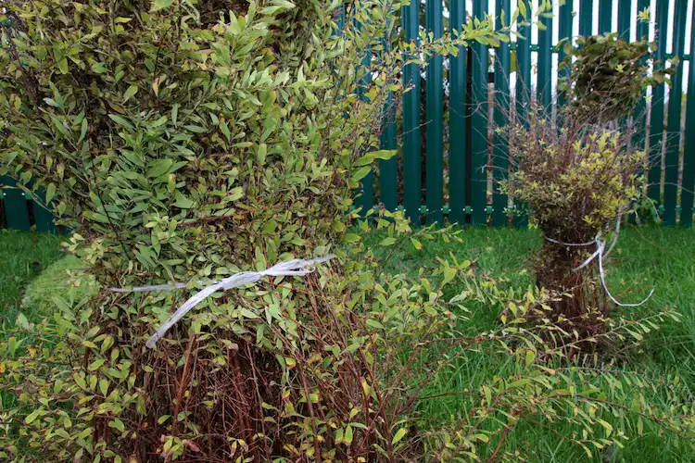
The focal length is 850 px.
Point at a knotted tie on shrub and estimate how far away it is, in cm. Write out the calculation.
Location: (225, 285)
Edge pixels: (110, 289), (333, 254)
Apparent size = √((333 - 110)² + (289 - 254)²) = 226 px
Real size ≈ 52.9 cm
Depth = focal length · real size / apparent size = 850 · 52.9 / 226 = 199.0 cm
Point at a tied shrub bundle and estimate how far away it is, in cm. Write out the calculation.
Location: (584, 170)
Edge pixels: (562, 323), (603, 37)
Apparent size = √((603 - 562)² + (323 - 37)²) = 289 px
Real size ≈ 102.1 cm
Depth = focal length · real size / apparent size = 850 · 102.1 / 289 = 300.3 cm
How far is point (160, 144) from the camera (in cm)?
196.4
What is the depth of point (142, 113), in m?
1.935
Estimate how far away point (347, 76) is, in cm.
213.5
